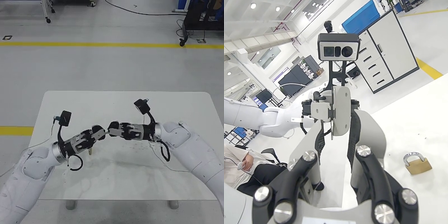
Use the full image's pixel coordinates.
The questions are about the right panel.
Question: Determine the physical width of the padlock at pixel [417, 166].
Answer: 45mm

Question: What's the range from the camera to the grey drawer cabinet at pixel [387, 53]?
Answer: 2020mm

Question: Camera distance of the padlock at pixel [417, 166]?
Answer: 279mm

